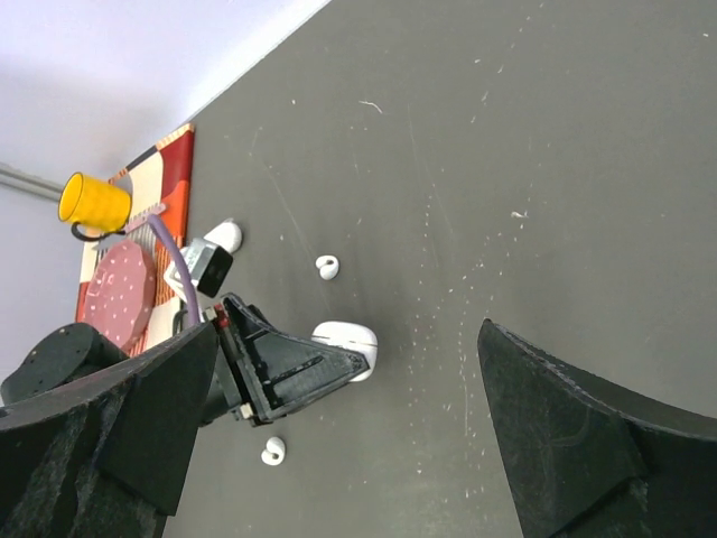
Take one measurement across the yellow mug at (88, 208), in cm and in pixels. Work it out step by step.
Physical size ≈ 11.3 cm
Edges: (60, 197), (125, 223)
Apparent size = √((125 - 60)² + (223 - 197)²) = 70 px
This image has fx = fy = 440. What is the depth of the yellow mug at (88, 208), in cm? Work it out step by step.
Depth = focal length × physical size / apparent size = 440 × 11.3 / 70 = 71.0 cm
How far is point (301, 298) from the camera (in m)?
0.47
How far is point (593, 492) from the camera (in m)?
0.08
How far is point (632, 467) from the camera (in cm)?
6.8
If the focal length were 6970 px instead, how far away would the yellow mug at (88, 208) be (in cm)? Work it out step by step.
Depth = focal length × physical size / apparent size = 6970 × 11.3 / 70 = 1125.2 cm
